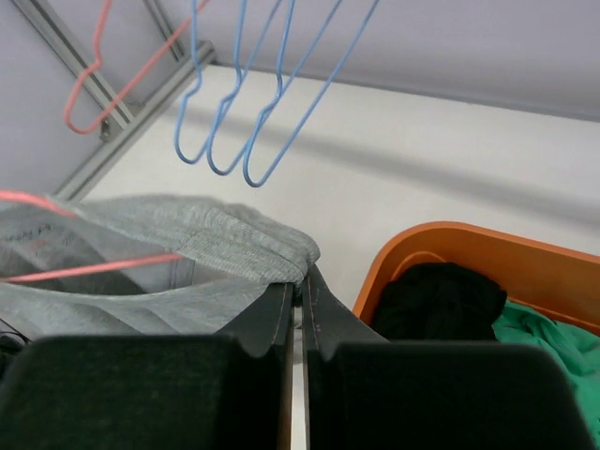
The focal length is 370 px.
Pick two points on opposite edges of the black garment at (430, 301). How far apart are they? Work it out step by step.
True span ~ 13.0 cm
Endpoints: (380, 301), (504, 301)
Span in the image = 504 - 380 = 124 px
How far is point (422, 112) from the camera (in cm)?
69.1
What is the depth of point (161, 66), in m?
0.95
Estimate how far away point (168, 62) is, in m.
0.96
